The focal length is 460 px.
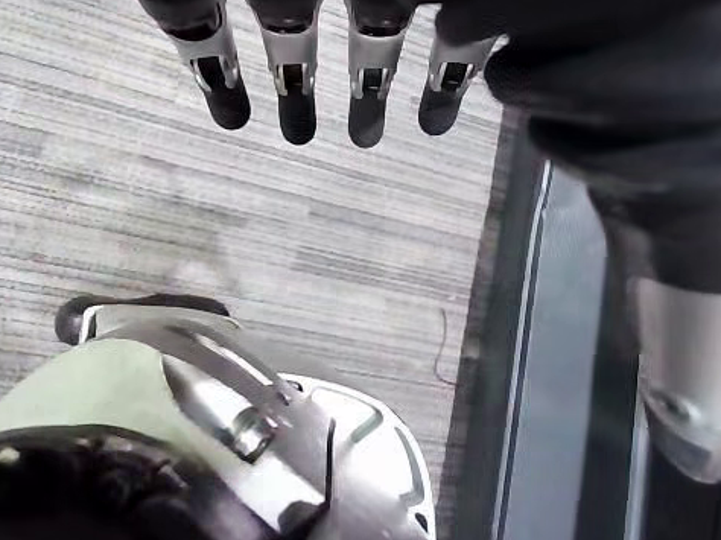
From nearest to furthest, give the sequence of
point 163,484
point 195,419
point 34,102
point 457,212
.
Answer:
1. point 163,484
2. point 195,419
3. point 34,102
4. point 457,212

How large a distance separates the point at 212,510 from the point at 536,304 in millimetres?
497

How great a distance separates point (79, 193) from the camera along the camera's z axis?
0.514 meters

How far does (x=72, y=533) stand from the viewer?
81 millimetres

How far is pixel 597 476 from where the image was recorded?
0.550 m

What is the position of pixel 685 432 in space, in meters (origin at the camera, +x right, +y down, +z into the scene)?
(0.069, 0.034, 0.101)

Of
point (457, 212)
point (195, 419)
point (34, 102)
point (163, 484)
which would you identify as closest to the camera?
point (163, 484)

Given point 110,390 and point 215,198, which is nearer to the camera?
point 110,390

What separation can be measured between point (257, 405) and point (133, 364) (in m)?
0.042

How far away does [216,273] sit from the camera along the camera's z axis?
0.560m

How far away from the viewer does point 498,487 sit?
1.686ft

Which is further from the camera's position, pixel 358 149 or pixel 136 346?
pixel 358 149

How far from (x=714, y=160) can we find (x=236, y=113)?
135mm

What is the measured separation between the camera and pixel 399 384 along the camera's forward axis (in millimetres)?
630

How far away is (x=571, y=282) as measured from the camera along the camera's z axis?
1.810 feet

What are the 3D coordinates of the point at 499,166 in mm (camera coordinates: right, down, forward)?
(204, -152, 674)

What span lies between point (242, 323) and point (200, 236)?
0.387 ft

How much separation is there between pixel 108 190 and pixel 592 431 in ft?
2.045

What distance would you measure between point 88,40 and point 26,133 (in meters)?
0.128

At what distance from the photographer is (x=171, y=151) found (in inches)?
21.39

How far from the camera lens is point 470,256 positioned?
2.179ft

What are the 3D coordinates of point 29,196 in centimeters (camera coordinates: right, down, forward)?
(-36.5, -8.1, 49.9)

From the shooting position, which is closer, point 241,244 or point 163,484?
point 163,484
